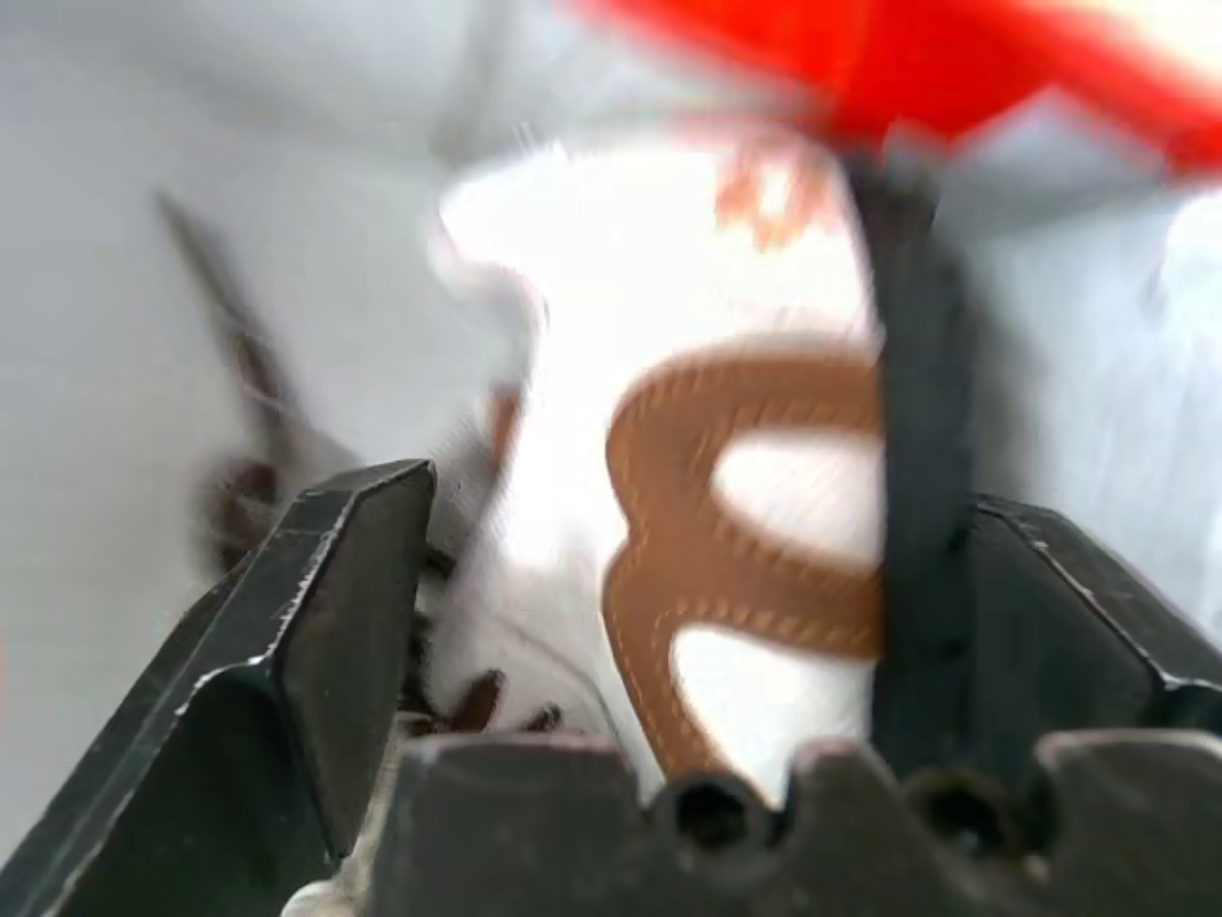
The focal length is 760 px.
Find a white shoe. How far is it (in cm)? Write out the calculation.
Location: (669, 574)
Edges: (509, 456), (883, 466)
Apparent size = sqrt((883 - 509)^2 + (466 - 456)^2) = 374 px
Actual size: about 4.4 cm
Distance from the camera = focal length * actual size / apparent size = 760 * 4.4 / 374 = 8.9 cm
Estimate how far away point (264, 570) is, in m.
0.066
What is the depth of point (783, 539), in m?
0.084
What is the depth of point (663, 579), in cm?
8.5
